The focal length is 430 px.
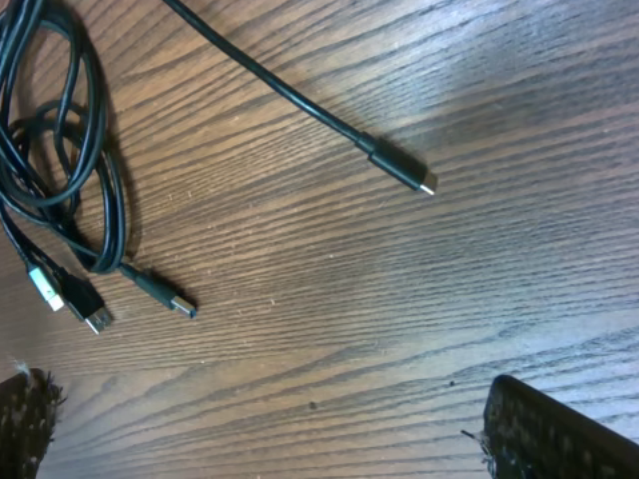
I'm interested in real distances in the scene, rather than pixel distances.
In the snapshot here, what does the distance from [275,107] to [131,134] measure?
85mm

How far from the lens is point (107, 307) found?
268mm

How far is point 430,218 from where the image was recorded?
182 mm

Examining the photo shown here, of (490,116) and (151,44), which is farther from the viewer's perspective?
(151,44)

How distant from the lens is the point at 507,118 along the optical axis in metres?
0.16

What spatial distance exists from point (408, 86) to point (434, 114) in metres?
0.01

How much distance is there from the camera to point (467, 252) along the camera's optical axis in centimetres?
18.1

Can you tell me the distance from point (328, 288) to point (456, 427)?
87 millimetres

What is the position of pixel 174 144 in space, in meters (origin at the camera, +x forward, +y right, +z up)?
(0.212, -0.073, 0.048)

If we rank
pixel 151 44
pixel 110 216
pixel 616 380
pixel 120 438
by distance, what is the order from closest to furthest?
pixel 616 380
pixel 151 44
pixel 110 216
pixel 120 438

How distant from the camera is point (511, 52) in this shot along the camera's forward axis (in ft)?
0.51

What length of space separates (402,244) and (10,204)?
0.739 ft

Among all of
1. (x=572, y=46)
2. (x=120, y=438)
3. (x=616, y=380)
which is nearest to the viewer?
(x=572, y=46)

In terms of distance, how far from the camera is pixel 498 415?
9.5 cm

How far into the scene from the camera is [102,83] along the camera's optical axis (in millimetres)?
215

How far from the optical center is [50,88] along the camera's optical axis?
0.749 ft

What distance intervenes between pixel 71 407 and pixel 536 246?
33.8cm

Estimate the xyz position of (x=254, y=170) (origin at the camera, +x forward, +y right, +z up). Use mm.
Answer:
(201, -31, 33)

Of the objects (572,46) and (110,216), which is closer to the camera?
(572,46)

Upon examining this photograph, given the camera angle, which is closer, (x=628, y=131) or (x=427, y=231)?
(x=628, y=131)

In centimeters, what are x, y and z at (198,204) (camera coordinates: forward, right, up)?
(21.8, -6.3, 1.8)

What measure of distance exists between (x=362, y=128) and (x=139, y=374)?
215mm

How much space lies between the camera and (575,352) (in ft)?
0.59
